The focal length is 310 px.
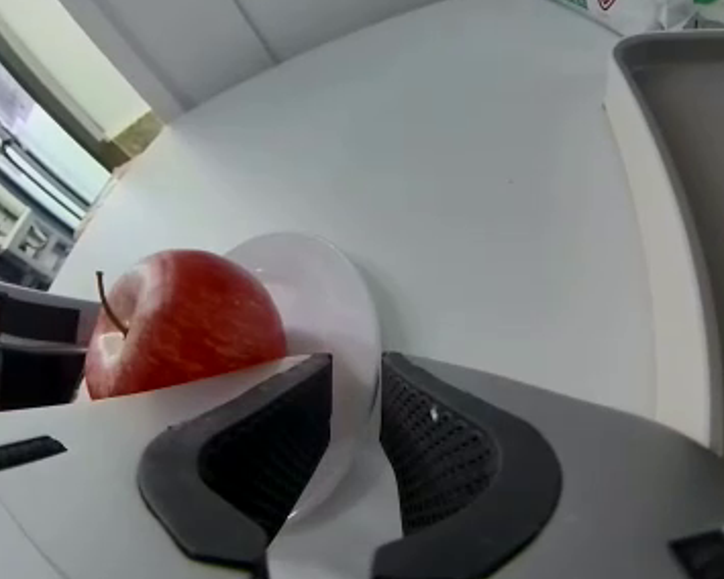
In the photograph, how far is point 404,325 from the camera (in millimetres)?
134

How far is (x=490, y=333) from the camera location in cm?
11.7

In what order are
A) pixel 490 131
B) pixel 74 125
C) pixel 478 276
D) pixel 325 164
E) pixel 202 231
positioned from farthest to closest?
pixel 74 125 → pixel 202 231 → pixel 325 164 → pixel 490 131 → pixel 478 276

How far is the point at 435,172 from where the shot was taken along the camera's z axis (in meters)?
0.16

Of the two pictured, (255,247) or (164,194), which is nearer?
(255,247)

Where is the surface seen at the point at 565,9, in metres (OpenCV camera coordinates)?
(0.191, -0.235, 0.173)

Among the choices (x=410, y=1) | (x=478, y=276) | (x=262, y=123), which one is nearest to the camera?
(x=478, y=276)

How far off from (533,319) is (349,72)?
30.6cm

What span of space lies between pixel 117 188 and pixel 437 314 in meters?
0.69

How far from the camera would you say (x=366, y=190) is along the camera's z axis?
7.18 inches

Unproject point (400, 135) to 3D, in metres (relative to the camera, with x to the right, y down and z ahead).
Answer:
(0.028, -0.103, 0.191)

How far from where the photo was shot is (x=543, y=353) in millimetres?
105

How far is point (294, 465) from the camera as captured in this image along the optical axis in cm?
9.4

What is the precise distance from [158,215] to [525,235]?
375mm

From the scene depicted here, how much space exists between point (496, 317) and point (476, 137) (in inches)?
4.27

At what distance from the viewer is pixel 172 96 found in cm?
56.0

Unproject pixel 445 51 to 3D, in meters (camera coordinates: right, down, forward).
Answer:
(0.079, -0.207, 0.218)

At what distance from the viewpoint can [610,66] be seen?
4.01 inches

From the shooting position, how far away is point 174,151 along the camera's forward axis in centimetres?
43.3

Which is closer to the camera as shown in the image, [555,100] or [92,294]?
[555,100]

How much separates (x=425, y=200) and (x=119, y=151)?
1780 mm

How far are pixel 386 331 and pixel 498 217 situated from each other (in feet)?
0.24

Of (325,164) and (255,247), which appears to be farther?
(325,164)
